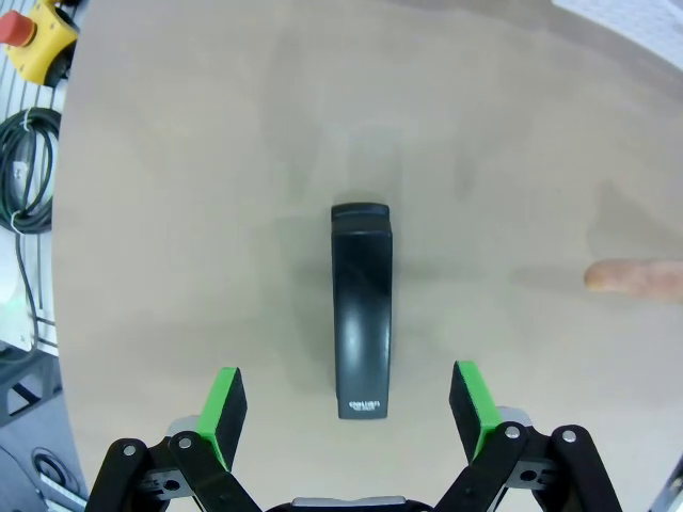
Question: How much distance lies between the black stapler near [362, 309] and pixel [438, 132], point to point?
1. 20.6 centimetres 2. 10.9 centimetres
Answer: 2. 10.9 centimetres

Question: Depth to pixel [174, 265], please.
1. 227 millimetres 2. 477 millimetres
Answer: 1. 227 millimetres

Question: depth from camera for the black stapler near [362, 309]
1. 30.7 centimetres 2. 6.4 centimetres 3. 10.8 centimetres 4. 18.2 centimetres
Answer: 4. 18.2 centimetres

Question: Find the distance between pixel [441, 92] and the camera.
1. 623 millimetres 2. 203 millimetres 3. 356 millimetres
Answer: 2. 203 millimetres

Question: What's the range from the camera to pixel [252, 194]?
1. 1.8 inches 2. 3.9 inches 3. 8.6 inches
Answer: 3. 8.6 inches

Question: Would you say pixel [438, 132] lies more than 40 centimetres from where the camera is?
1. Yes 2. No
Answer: 2. No

